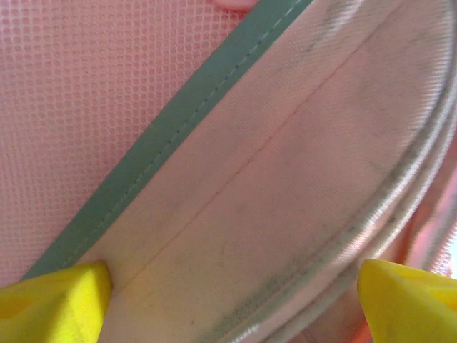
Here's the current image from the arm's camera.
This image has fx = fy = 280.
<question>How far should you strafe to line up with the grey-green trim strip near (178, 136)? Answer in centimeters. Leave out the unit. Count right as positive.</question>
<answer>-2</answer>
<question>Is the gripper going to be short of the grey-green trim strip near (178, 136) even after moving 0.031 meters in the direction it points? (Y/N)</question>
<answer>N</answer>
